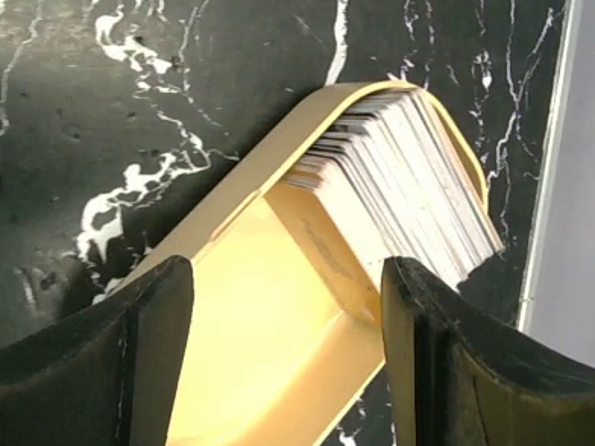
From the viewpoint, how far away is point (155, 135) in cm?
23.8

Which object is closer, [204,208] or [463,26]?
[204,208]

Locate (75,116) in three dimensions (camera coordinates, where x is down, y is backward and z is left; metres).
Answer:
(-0.040, -0.223, 0.083)

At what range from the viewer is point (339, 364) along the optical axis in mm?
274

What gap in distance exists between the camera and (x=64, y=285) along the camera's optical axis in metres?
0.235

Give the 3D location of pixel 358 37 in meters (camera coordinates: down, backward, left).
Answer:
(-0.086, -0.271, -0.028)

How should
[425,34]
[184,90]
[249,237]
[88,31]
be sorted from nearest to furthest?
[88,31] < [184,90] < [249,237] < [425,34]

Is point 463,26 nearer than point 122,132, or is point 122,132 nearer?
point 122,132

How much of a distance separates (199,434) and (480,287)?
174mm

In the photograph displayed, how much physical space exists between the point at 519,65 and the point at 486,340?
0.274 metres

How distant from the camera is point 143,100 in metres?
0.233

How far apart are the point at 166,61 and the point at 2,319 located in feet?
0.380

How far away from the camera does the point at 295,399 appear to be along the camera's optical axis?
0.273 metres

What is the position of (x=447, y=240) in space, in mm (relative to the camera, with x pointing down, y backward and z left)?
(7, -243, -61)

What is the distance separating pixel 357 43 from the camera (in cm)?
27.1

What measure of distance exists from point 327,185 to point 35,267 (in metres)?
0.115

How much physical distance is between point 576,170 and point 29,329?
32.2cm

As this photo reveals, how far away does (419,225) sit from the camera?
235 mm

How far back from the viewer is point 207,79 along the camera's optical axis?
0.797ft

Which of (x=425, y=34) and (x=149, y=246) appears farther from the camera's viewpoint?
(x=425, y=34)

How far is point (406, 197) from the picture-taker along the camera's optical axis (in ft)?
0.752

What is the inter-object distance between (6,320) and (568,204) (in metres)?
0.325

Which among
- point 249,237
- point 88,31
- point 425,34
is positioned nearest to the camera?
point 88,31
